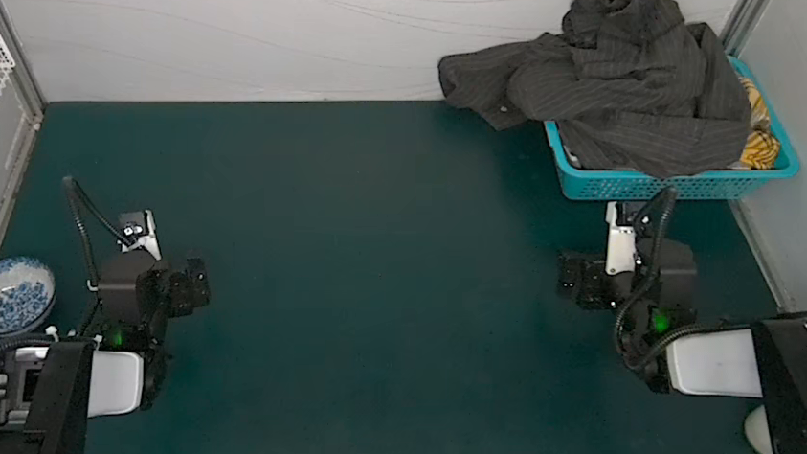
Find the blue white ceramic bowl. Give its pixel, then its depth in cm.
(11, 298), 98.0 cm
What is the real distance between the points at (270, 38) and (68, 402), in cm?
78.2
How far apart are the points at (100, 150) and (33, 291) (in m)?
0.30
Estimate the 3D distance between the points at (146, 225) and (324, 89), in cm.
48.3
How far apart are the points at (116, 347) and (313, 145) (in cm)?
54.4
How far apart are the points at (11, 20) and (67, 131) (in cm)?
20.2
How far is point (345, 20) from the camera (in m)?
1.15
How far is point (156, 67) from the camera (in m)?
1.23
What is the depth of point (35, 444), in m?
0.46
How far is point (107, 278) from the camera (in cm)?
73.4
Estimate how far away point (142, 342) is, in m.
0.76
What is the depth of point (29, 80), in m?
1.21
